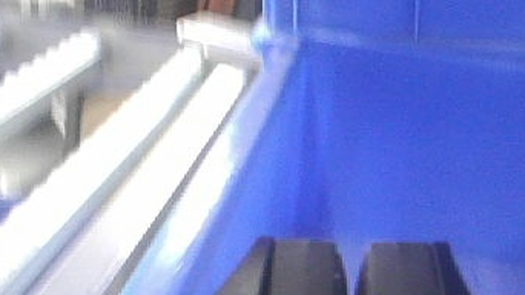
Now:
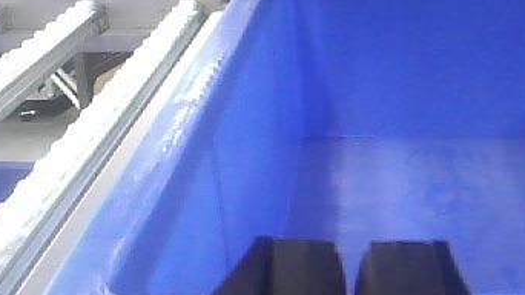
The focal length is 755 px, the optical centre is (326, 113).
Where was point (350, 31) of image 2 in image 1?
[358, 127]
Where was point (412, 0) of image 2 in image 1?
[424, 106]
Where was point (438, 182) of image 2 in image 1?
out of view
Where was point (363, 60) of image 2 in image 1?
[366, 158]
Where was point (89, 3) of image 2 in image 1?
[95, 41]
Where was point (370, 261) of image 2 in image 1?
on the gripper
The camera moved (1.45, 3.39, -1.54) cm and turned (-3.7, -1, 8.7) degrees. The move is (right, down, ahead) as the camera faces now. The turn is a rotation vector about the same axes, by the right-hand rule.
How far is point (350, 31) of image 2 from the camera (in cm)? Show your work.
Same point in image 1: (358, 127)
Lens distortion: small
Corrected for the turn = (358, 127) rotated by (3.7, 1, -8.7) degrees = (369, 72)
Parallax in y = 72 − 31 = 41 px
Pixels from centre = 72 − 113 = -41 px
Depth = (focal length × move down − pixels from centre × move ahead) / parallax = (755 × 3.39 − (-41) × (-1.54)) / 41 = (2559.45 − 63.14) / 41 = 2496.31 / 41 = 60.9 cm
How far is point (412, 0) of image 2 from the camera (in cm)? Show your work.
Same point in image 1: (424, 106)
Lens distortion: small
Corrected for the turn = (424, 106) rotated by (3.7, 1, -8.7) degrees = (432, 41)
Parallax in y = 41 − 0 = 41 px
Pixels from centre = 41 − 113 = -72 px
Depth = (focal length × move down − pixels from centre × move ahead) / parallax = (755 × 3.39 − (-72) × (-1.54)) / 41 = (2559.45 − 110.88) / 41 = 2448.57 / 41 = 59.7 cm
